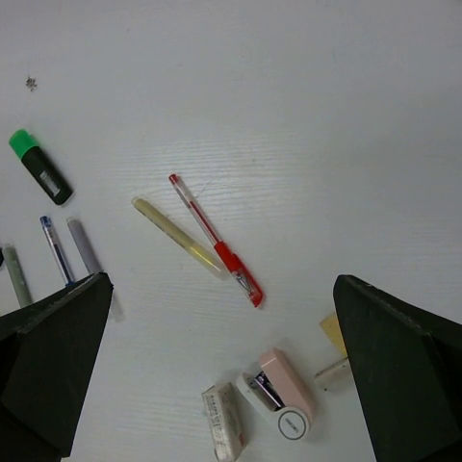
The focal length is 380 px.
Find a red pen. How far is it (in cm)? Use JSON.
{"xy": [230, 259], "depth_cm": 33.2}
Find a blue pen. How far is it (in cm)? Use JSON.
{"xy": [46, 223], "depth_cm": 41.2}
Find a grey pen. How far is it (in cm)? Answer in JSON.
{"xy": [16, 276], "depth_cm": 41.5}
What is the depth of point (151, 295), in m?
0.361
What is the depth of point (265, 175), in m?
0.339
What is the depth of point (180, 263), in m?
0.355
